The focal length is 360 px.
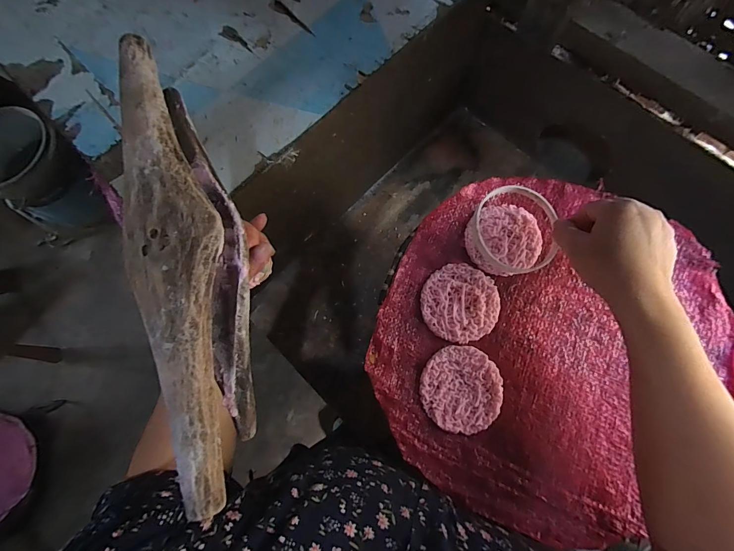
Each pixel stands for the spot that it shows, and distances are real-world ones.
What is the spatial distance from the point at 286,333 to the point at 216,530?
0.367 meters

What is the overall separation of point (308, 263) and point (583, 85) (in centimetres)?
49.0

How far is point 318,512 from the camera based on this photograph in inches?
10.06

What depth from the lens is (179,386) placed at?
0.210 m

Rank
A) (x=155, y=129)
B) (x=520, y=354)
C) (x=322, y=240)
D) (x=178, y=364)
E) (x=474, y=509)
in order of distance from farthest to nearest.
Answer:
(x=322, y=240) > (x=520, y=354) > (x=474, y=509) > (x=155, y=129) > (x=178, y=364)

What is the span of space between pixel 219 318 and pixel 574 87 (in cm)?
58.0

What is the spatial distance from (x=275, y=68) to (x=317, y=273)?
0.302 metres

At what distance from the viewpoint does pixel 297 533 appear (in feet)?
0.766

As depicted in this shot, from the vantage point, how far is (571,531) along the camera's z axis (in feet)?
1.007

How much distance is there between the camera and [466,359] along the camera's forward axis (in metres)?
0.355

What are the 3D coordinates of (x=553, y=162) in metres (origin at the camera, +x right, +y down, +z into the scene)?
(0.350, -0.212, 0.677)

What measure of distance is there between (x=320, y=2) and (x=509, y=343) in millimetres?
465

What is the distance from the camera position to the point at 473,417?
13.38 inches

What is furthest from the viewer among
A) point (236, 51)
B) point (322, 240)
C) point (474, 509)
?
point (322, 240)

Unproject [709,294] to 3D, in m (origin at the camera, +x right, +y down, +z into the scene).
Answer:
(0.336, 0.018, 0.354)

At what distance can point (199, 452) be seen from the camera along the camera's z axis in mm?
204

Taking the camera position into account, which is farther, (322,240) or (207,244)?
(322,240)

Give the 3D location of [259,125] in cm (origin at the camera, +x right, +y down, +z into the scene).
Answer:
(-12.2, -17.1, 41.2)

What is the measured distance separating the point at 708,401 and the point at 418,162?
522 millimetres

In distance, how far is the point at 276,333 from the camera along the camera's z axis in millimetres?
582

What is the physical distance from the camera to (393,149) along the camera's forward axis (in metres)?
0.623

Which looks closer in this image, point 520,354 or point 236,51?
point 520,354

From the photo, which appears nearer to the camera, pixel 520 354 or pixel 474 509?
pixel 474 509
